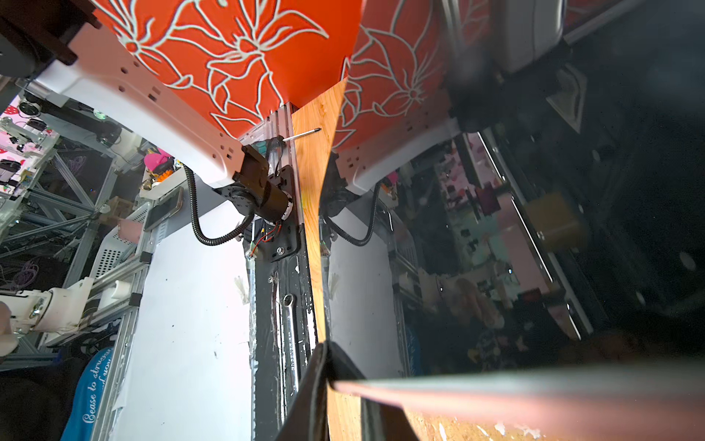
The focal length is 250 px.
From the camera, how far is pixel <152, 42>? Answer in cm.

51.2 cm.

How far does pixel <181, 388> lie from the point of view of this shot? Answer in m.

0.452 m.

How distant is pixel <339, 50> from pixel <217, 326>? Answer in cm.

62.3 cm.

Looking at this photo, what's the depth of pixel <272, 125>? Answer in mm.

657 mm.

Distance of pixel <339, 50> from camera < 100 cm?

Yep.

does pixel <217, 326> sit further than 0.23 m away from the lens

Yep.

